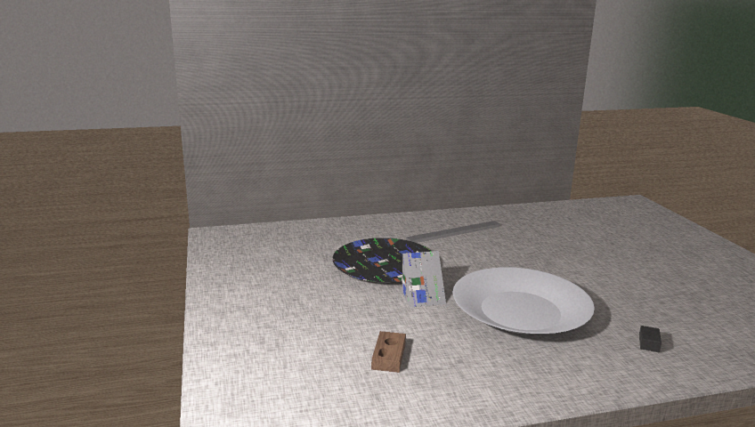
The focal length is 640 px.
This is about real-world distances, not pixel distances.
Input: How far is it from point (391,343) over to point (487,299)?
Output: 0.19 m
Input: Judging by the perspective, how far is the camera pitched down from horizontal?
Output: 21 deg
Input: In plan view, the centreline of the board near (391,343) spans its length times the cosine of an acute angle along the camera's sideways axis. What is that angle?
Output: 81 deg
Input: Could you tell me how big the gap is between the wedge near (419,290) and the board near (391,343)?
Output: 0.09 m
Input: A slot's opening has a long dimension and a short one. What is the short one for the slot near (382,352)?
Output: 0.01 m
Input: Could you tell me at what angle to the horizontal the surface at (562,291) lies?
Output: 30 deg
